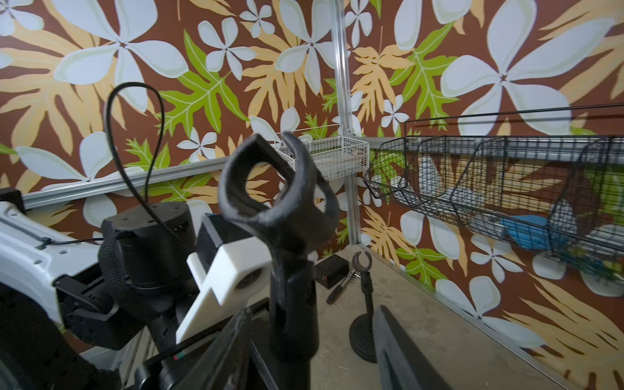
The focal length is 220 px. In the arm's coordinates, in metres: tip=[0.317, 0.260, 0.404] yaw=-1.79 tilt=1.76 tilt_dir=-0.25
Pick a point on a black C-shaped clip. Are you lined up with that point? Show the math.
Black C-shaped clip: pixel (290, 216)
Going straight down, the gripper lands at: (312, 319)
Offset right in the image ~ -0.001 m
Offset up in the image ~ -0.014 m, ignoring height (the point only appears above the landing spot because of the viewpoint)
Image right, in the arm's axes = (cos(yaw), sin(yaw)) = (cos(-1.79), sin(-1.79)) = (-0.217, -0.976)
Image up, in the arm's axes = (-sin(yaw), cos(yaw)) = (0.976, -0.217)
Move = offset right * image right + offset up * image up = -0.001 * (-0.217, -0.976) + (-0.014) * (0.976, -0.217) = (-0.013, 0.004) m
Goal = tip + move = (0.317, 0.260) + (-0.013, 0.004) = (0.304, 0.264) m
Distance to move = sqrt((-0.013)**2 + 0.004**2) = 0.014 m
Lined up (within 0.02 m)? 0.014 < 0.02, so yes
